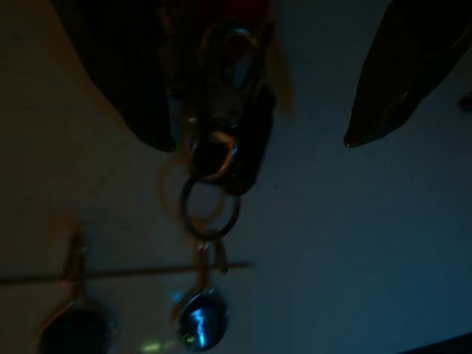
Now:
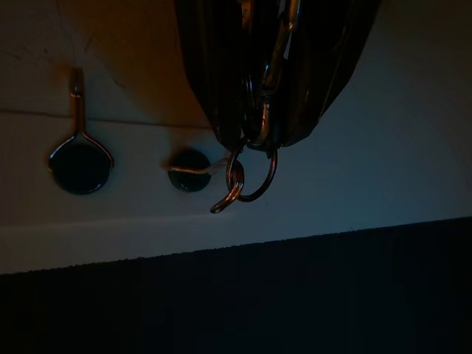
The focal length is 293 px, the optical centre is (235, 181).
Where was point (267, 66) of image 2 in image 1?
moved
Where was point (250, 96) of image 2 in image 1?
moved
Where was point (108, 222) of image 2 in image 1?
out of view
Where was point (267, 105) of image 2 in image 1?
moved
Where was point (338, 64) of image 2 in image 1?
on the gripper
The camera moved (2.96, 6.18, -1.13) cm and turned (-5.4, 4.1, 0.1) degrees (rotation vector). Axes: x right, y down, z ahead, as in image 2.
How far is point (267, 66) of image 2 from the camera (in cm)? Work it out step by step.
Match in image 1: it moved, so can't triangulate
Depth by eye ≈ 7.6 cm
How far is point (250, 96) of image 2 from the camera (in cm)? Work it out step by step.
Match in image 1: it moved, so can't triangulate
Depth by eye ≈ 8.3 cm
